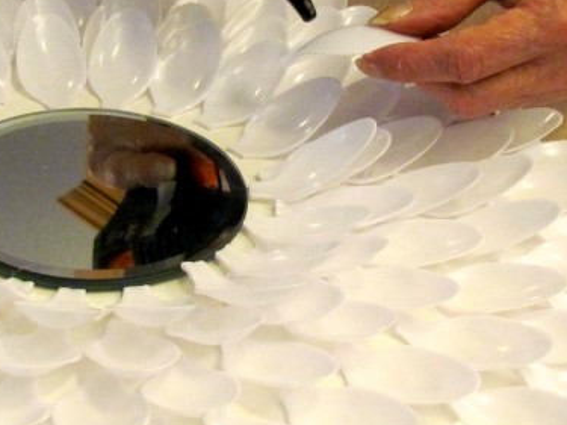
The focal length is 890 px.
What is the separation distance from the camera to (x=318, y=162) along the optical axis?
0.51 m

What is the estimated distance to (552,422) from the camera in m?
0.38

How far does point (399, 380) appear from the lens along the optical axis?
1.27 feet

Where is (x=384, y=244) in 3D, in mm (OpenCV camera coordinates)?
(47, 15, 419)

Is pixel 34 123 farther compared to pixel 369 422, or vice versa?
pixel 34 123

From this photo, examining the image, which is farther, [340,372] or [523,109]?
[523,109]

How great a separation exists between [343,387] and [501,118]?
0.25 metres

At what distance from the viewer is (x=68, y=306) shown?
14.9 inches

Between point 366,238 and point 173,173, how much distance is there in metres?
0.13

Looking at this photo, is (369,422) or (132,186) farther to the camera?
(132,186)

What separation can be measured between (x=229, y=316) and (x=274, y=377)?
4 centimetres

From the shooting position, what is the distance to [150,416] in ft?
1.17

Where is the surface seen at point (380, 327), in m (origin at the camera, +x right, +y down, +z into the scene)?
(0.04, 0.05, 0.39)

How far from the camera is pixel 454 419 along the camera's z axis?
1.25ft

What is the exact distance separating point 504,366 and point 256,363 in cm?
11

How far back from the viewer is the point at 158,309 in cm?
37

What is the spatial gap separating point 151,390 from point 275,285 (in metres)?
0.07

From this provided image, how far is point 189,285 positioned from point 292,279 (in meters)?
0.06

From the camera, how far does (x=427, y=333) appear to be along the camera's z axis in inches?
16.2

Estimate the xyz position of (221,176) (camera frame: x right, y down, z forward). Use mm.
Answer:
(-36, -21, 506)

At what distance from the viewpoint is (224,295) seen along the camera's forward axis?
15.5 inches

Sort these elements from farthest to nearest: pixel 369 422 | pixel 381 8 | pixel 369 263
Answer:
pixel 381 8 > pixel 369 263 > pixel 369 422

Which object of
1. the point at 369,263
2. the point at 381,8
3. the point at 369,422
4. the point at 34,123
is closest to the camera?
the point at 369,422
